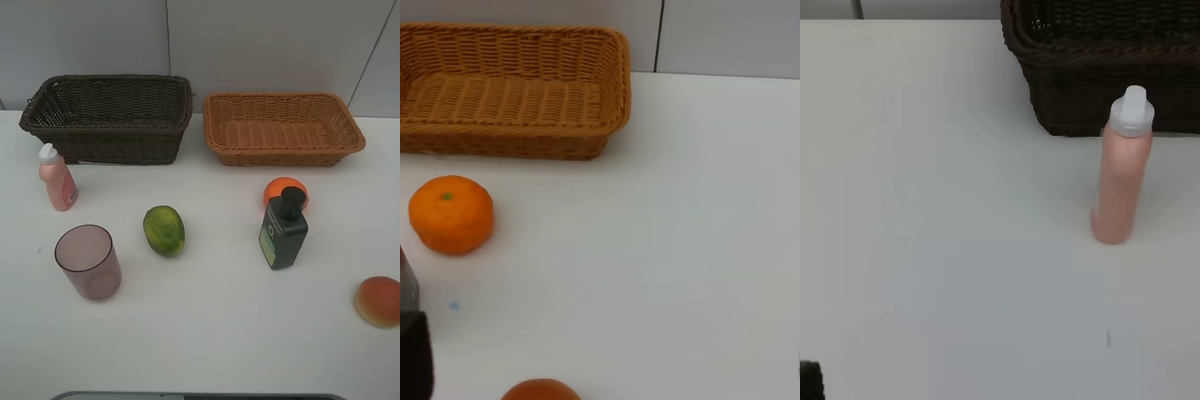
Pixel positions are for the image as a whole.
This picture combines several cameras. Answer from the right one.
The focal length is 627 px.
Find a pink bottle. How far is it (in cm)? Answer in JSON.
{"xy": [1123, 169], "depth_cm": 40.8}
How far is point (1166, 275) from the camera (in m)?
0.448
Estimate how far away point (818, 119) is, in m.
0.557
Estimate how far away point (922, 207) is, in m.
0.491
